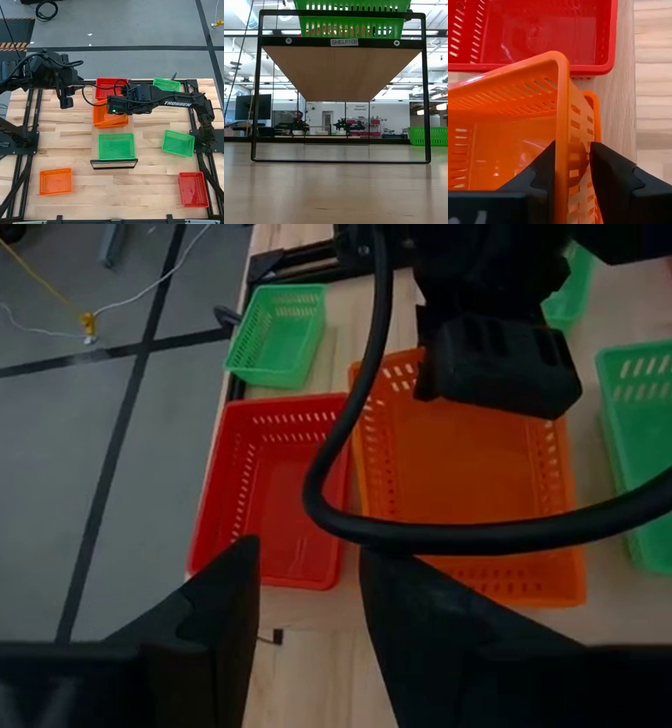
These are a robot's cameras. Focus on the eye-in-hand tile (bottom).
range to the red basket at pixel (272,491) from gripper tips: 29 centimeters
